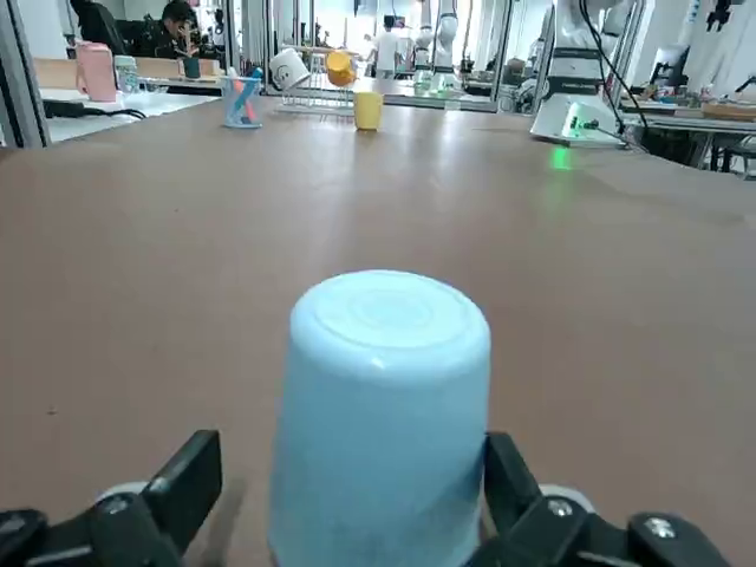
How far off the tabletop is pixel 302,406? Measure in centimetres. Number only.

6.5

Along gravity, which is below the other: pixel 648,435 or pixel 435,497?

pixel 648,435

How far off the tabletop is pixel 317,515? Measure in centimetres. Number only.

3.6

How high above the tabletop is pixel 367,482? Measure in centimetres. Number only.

5.2

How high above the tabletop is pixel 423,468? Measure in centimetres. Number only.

5.6

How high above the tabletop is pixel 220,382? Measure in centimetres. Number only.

0.0

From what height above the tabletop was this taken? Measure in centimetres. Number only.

14.6

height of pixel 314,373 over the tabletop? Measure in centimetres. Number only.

7.6

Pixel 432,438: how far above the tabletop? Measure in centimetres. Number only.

6.4

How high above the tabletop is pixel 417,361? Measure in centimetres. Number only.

8.3

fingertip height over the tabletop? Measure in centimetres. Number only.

3.1

